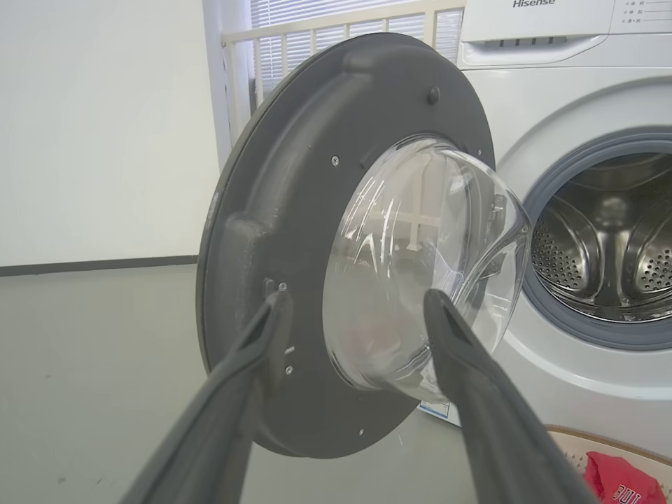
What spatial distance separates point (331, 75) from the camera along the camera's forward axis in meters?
0.276

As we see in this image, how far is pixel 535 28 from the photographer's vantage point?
0.479 meters

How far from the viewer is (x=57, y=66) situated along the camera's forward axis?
4.630 ft

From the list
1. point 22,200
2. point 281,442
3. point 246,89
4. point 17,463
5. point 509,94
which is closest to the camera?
point 281,442

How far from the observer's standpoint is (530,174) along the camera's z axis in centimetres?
53.7

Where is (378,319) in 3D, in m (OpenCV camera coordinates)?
(0.041, 0.065, 0.319)

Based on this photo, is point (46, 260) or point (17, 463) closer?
point (17, 463)

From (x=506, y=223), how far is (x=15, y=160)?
1910 millimetres

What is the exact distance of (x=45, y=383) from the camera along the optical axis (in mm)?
889

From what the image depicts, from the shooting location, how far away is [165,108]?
1.569 meters

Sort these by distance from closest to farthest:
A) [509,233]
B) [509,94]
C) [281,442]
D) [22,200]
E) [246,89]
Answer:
[281,442] < [509,233] < [509,94] < [22,200] < [246,89]

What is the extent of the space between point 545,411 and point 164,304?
128.6 centimetres

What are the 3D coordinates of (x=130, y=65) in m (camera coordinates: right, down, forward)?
(-0.854, -0.777, 1.482)

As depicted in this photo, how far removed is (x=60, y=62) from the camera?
1410mm

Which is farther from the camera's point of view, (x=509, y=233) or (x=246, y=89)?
(x=246, y=89)

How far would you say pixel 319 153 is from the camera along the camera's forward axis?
0.261m

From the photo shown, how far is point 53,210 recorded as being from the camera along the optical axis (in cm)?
156.0

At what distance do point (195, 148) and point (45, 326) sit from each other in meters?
0.941

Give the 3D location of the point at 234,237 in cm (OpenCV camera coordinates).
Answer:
(-7.0, -0.9, 24.3)

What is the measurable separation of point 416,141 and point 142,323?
3.899 feet

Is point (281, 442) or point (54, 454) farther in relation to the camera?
point (54, 454)

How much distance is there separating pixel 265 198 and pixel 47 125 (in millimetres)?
1736

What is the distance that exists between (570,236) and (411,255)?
73.6 cm
